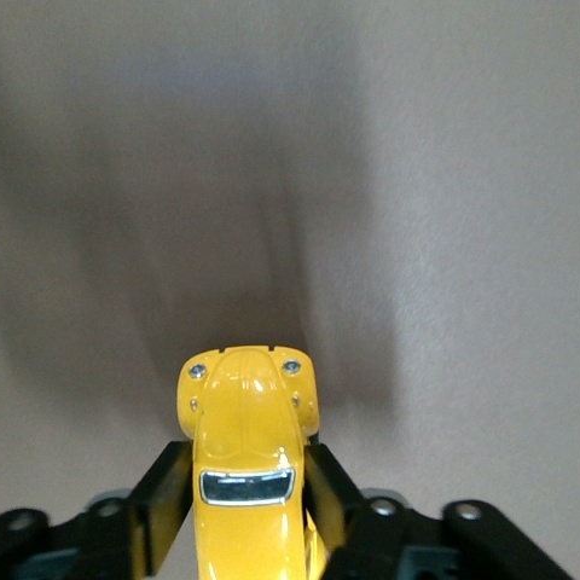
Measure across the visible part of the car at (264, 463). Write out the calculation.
True size: about 3.2 cm
Opposite edges: (192, 468), (305, 461)
Size in pixels = sqrt((305 - 192)^2 + (468 - 461)^2) = 113 px
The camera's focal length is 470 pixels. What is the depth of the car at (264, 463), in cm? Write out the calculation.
Distance from the camera = focal length * true size / size in pixels = 470 * 3.2 / 113 = 13.3 cm
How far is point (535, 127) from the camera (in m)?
0.145
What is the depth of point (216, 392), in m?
0.139
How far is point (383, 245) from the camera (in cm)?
15.4
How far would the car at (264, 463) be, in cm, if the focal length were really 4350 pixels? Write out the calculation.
Distance from the camera = focal length * true size / size in pixels = 4350 * 3.2 / 113 = 123.2 cm
